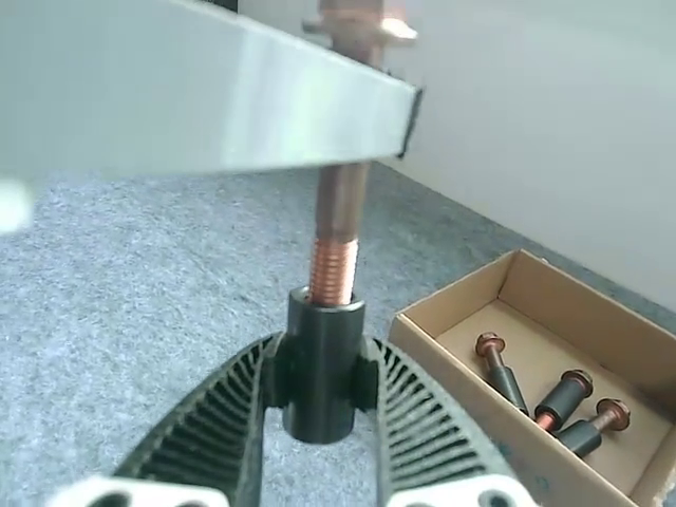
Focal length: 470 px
The black sleeve at (320, 364) appears at a camera distance of 0.11 m.
The distance from the camera to point (548, 284) is 0.37 m.
The camera is separated from point (638, 45) by 0.39 m.
From the viewpoint of this photo, point (180, 387) is 0.28 m away.
For point (409, 487) versus point (121, 319), the deeper object is point (121, 319).
